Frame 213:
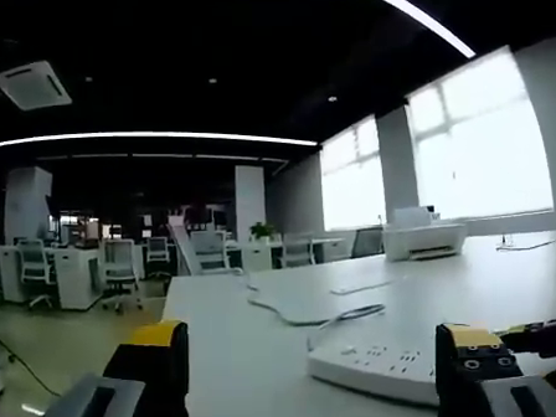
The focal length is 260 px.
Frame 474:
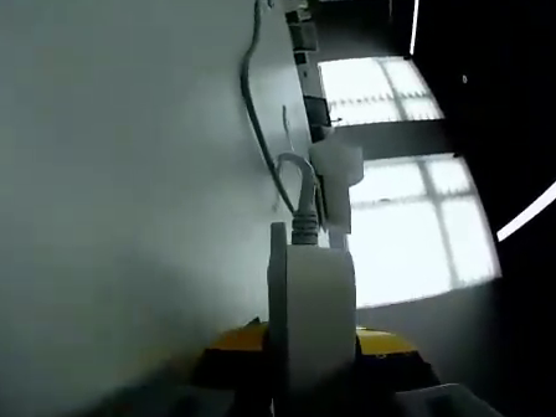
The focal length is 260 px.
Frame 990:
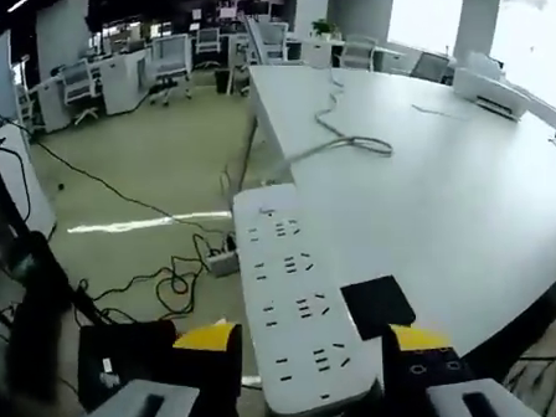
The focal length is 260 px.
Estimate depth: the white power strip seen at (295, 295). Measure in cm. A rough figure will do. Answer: 19 centimeters
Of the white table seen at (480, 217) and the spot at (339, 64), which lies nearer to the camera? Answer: the white table seen at (480, 217)
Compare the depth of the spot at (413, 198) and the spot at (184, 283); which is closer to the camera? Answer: the spot at (413, 198)
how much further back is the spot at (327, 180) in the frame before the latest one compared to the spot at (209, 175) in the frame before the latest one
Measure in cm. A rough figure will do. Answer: 103 centimeters
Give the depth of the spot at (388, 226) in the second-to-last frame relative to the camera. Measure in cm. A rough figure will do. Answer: 290 centimeters
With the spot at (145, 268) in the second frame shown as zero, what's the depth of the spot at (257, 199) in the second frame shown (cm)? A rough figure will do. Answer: 17 centimeters
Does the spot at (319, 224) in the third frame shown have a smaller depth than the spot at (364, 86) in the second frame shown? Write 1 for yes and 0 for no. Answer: 1
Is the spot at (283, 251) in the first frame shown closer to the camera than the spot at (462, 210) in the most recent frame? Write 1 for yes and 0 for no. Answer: 0
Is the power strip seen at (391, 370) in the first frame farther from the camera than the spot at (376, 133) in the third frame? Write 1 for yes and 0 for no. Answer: 0
